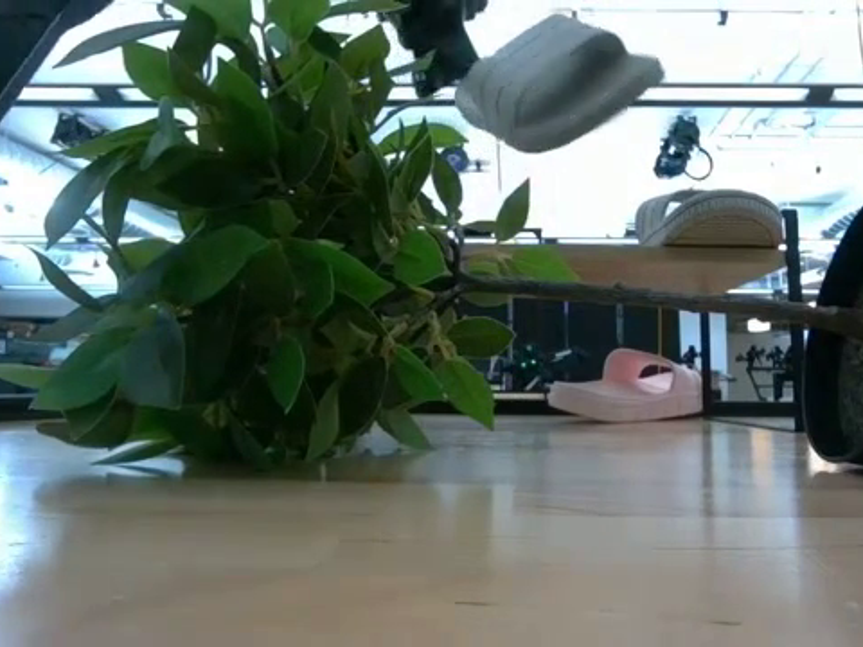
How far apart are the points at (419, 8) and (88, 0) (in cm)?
27.0
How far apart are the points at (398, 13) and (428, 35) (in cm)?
4.4
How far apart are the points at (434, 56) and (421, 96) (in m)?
0.072
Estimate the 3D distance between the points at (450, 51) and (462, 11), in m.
0.042
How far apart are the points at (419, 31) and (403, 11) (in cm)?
3.1
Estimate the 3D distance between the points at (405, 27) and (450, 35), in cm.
5.2
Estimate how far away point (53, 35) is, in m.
0.450
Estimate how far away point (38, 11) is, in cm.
43.2
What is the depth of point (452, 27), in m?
0.572
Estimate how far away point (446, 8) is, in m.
0.559
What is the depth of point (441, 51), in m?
0.566
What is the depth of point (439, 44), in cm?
56.1
